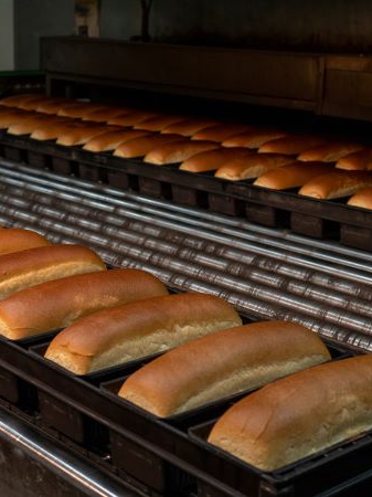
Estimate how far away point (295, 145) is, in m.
3.910
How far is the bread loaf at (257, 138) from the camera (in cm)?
409.8
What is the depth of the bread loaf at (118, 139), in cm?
413.3
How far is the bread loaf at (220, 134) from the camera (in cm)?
424.6
